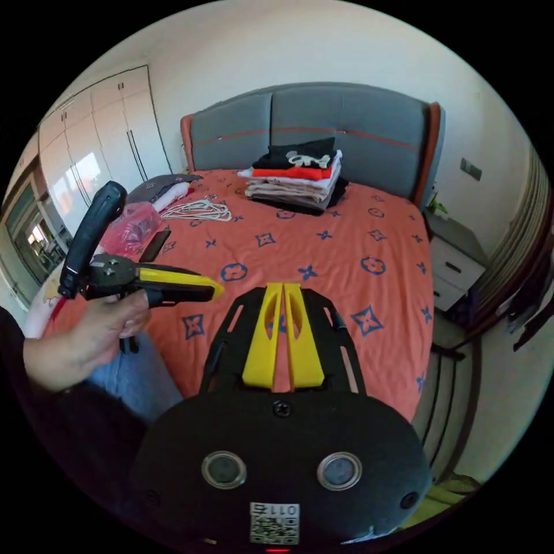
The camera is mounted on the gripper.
Check whether the distance from the camera to the point at 329,240 exceeds 38 centimetres.
a: No
b: Yes
b
Depth comparison between the point at 199,324 and the point at 162,172: which is farther?
a: the point at 199,324
b: the point at 162,172
b
Depth check: is the point at 341,161 in front of the point at 268,252 from the camera's point of view?
a: No
b: Yes
a
Order the point at 407,339 and the point at 406,182 by distance to the camera: which is closest?
a: the point at 407,339
b: the point at 406,182
a
